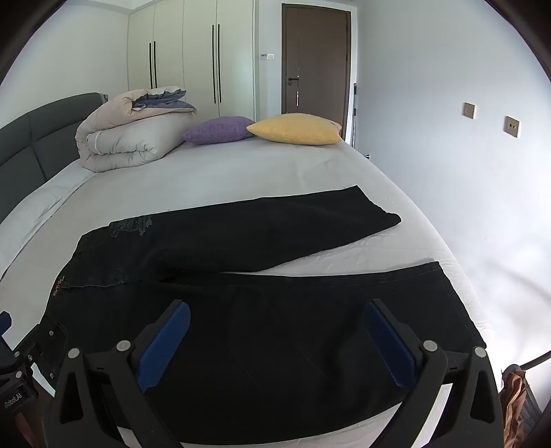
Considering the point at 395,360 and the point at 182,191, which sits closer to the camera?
the point at 395,360

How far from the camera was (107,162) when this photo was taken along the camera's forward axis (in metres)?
0.88

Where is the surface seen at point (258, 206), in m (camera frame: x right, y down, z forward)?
(-0.038, -0.071, 0.486)

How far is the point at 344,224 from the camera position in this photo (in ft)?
1.40

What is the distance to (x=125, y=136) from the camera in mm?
805

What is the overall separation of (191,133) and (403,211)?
107.9cm

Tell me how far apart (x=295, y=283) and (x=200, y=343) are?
16.5cm

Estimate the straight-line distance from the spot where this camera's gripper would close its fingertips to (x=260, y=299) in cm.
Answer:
17.1

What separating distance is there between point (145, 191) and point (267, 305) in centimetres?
62.5

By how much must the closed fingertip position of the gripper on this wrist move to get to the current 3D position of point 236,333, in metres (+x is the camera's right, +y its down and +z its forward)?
(-0.051, 0.087, 0.123)

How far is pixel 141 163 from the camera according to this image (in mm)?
887

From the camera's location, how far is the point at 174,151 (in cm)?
103.4

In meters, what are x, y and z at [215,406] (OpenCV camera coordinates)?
(-0.066, 0.190, 0.176)

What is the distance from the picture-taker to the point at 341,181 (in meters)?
0.62

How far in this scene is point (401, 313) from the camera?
25.6 centimetres

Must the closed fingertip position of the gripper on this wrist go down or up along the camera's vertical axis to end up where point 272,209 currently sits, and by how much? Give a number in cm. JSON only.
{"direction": "up", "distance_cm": 9.9}

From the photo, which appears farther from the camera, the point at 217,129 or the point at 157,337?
the point at 217,129

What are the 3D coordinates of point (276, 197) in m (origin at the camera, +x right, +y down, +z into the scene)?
(0.004, -0.101, 0.527)

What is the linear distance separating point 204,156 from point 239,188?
1.407 feet

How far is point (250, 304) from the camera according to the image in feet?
0.93

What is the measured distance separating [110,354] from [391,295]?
0.34 m

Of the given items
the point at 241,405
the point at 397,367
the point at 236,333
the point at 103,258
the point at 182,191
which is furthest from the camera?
the point at 182,191

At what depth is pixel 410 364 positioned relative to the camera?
0.06 m

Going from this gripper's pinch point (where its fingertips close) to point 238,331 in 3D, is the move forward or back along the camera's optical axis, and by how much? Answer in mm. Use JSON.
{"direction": "forward", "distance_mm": 125}

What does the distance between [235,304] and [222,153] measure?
80.0 centimetres

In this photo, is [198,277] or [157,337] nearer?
[157,337]

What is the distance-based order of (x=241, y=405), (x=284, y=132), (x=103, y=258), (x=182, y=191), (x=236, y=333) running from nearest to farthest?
(x=241, y=405), (x=236, y=333), (x=103, y=258), (x=182, y=191), (x=284, y=132)
